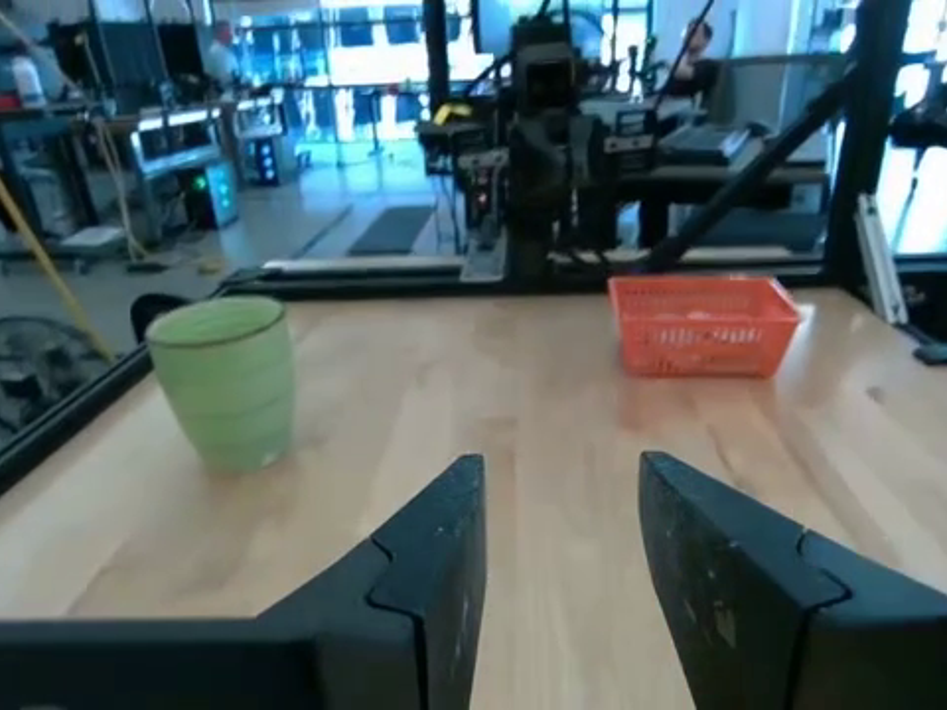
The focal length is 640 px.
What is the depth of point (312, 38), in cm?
420.2
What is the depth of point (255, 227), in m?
4.230
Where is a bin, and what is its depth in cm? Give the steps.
Pixel: (707, 324)
Opposite edges: (618, 327), (798, 327)
Size in the image = 798 − 618 = 180 px
True size ≈ 14.2 cm
Depth = focal length × true size / size in the image = 640 × 14.2 / 180 = 50.5 cm
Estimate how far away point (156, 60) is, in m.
3.923
